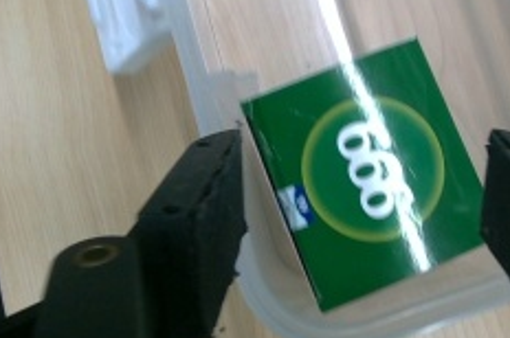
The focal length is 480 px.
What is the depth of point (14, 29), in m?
0.260
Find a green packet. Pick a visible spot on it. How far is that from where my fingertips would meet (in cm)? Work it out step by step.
Where the fingertips would meet: at (362, 161), depth ≈ 11.2 cm
Green packet: at (372, 174), depth ≈ 18.1 cm
Forward = object depth - fingertip depth = 18.1 - 11.2 = 6.9 cm
Right of the fingertips ≈ 0.9 cm
Down from the fingertips ≈ 0.9 cm
Straight-line distance = √(forward² + right² + down²) = √(6.9² + 0.9² + 0.9²) = 7.0 cm
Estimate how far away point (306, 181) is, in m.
0.180
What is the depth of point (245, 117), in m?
0.187
